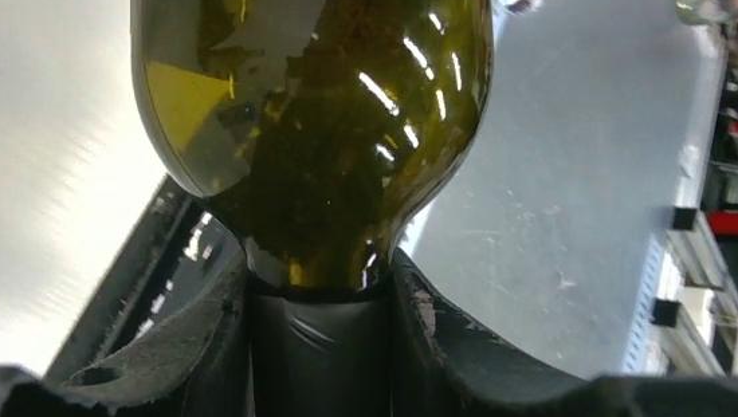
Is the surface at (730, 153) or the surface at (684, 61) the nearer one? That would be the surface at (684, 61).
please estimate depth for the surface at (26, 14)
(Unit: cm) Its depth is about 18.6 centimeters.
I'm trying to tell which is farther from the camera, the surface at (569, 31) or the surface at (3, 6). The surface at (569, 31) is further away.
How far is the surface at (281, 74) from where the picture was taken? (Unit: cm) Close to 9.1 centimeters.
